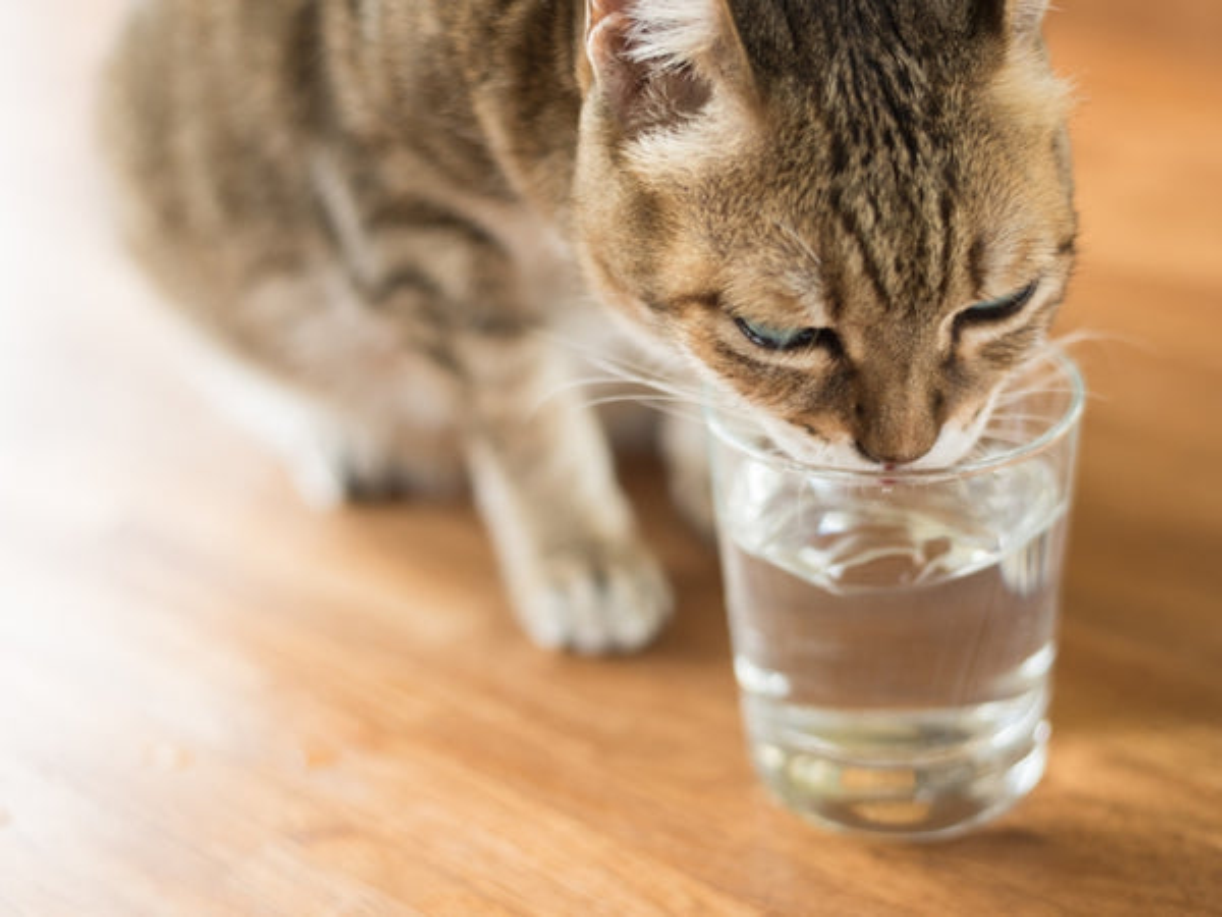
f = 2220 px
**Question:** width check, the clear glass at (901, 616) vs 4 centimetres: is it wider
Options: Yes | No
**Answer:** Yes

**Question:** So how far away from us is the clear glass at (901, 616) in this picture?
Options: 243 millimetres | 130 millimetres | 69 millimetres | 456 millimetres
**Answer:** 456 millimetres

